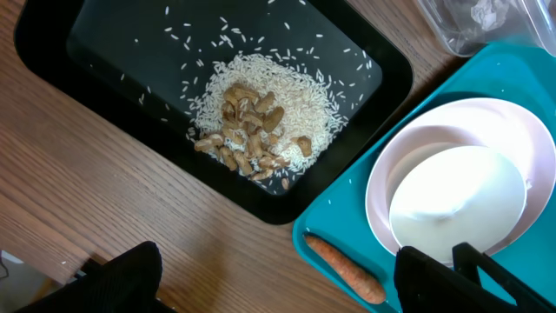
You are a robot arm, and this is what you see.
**Question:** In the camera view, is neither 'the gripper is right of the carrot' nor 'the carrot is left of the gripper' false?
**Answer:** No

**Question:** If a hand at the photo's centre reaches for the white bowl located at [460, 196], does it go right or left?
**Answer:** Right

